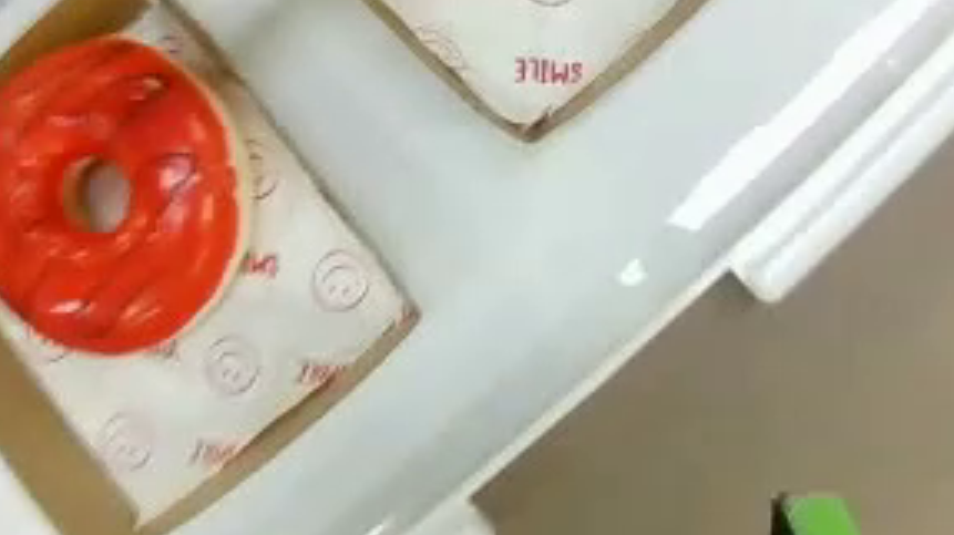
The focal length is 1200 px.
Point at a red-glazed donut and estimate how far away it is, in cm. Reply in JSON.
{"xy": [111, 294], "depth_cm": 34.0}
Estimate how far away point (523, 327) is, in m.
0.34
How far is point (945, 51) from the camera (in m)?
0.30
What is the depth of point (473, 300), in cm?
34.7
